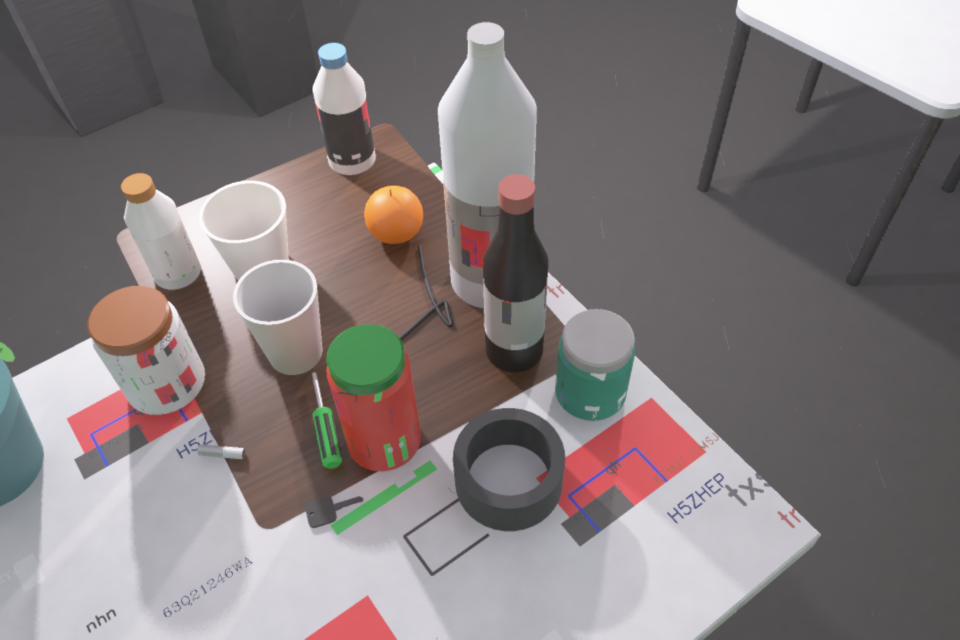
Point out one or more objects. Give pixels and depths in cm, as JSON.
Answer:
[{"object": "jar", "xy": [374, 396], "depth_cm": 71.2}]

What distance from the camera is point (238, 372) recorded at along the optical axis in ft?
2.912

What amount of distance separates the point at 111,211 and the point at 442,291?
1278 millimetres

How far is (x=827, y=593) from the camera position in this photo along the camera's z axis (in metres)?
1.381

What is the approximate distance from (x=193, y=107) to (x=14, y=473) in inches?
60.81

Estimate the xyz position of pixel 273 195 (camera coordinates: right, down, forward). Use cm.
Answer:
(-22.2, -13.4, 93.1)

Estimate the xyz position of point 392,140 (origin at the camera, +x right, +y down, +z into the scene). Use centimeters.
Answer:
(-11.1, -22.7, 109.7)

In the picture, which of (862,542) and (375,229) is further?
(862,542)

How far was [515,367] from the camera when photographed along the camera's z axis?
2.862 feet

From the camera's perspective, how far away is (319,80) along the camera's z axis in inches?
38.28

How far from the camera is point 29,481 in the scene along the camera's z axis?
2.662 feet

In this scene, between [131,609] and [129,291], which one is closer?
[131,609]

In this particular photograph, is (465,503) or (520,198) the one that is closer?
(520,198)

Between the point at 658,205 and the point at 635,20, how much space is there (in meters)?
0.692

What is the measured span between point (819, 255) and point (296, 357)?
1316mm

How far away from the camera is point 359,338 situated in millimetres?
727

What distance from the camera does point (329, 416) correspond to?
2.738 ft

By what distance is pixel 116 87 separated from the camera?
2.056 metres
